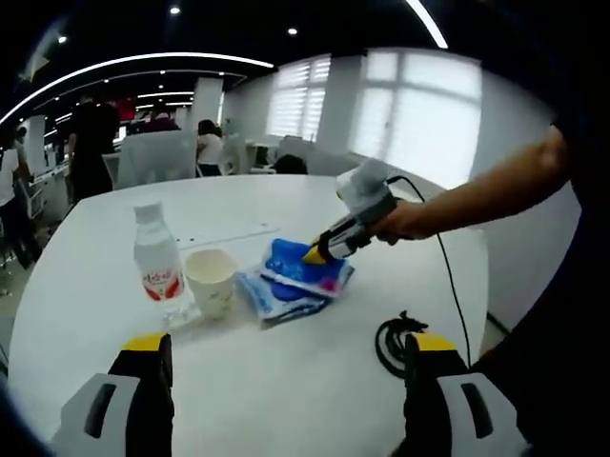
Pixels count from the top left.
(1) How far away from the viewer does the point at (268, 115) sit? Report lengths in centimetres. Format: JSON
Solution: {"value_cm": 374}
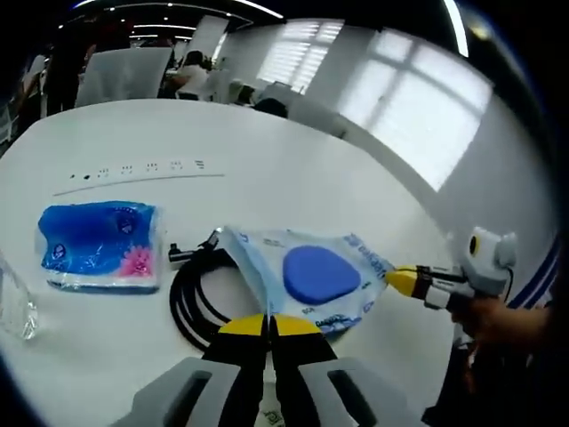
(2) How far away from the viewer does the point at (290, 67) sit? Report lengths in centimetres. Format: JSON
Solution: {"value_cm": 262}
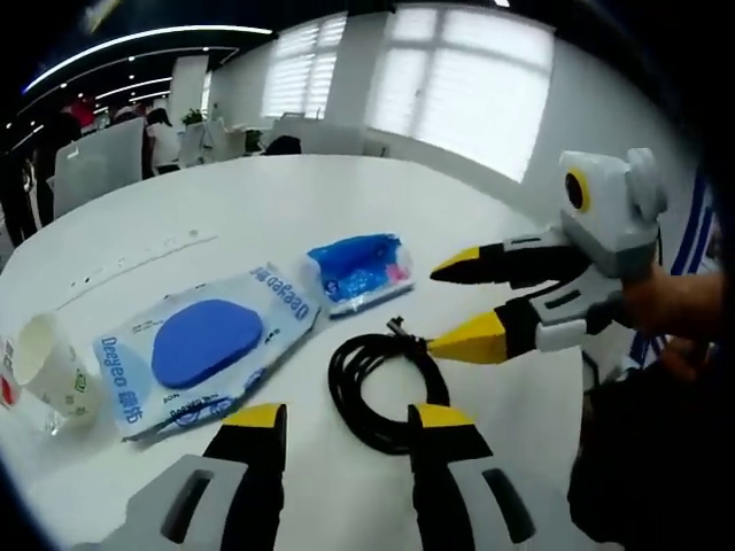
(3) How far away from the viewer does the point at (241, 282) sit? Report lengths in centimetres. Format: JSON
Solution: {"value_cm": 25}
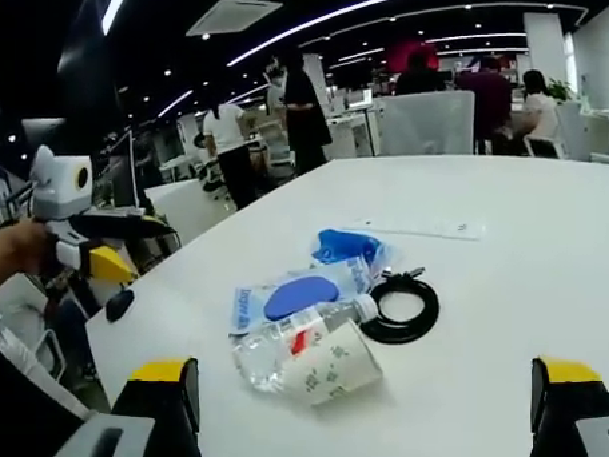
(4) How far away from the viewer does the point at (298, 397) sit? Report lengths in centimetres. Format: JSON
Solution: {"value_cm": 25}
